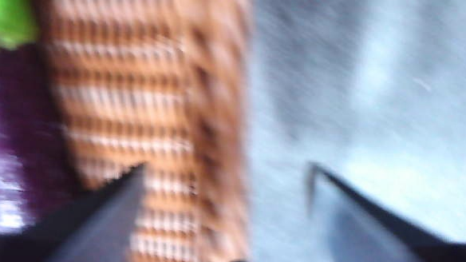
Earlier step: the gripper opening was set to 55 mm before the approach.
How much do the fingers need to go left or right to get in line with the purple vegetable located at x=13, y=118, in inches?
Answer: 3.3 left
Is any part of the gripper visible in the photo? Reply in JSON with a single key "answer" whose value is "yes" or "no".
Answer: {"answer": "yes"}
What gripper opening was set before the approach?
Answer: The gripper opening was set to 55 mm.
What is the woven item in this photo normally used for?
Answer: Holding or carrying things
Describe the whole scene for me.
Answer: The blurry photo shows part of a woven, orange-brown basket with a shiny dark purple object that has a bright green end at the left edge. To the right is a pale blue-grey surface with light reflections. Two dark gripper fingers reach in from the bottom of the view.
